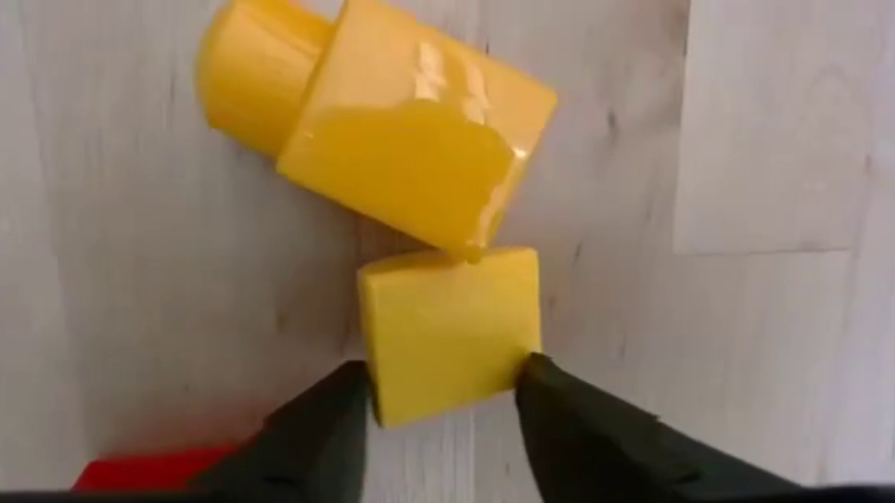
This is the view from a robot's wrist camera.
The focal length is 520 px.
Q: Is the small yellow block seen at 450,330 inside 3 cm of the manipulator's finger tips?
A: Yes.
